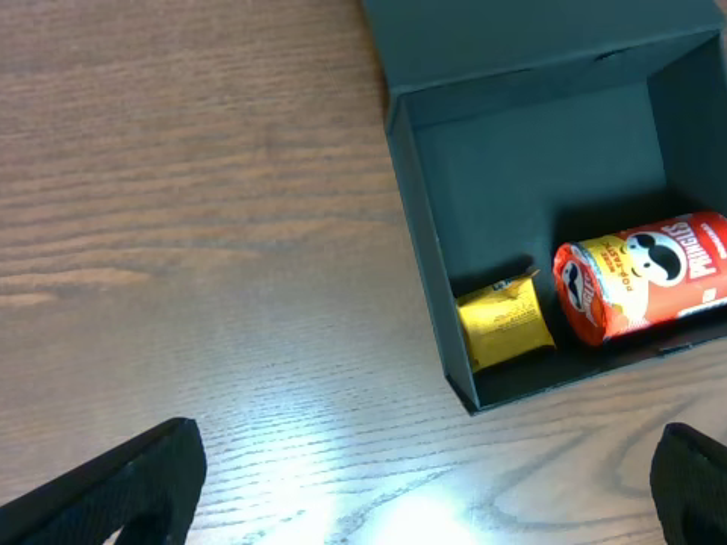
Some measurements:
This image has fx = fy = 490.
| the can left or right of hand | right |
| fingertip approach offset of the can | 19.4cm |
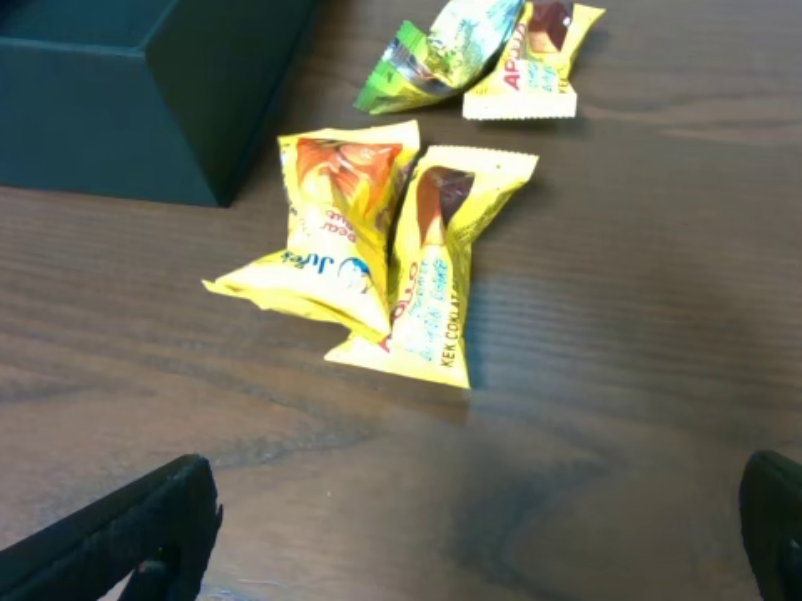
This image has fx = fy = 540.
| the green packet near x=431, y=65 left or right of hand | left |
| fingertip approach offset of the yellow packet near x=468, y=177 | 15.0cm |
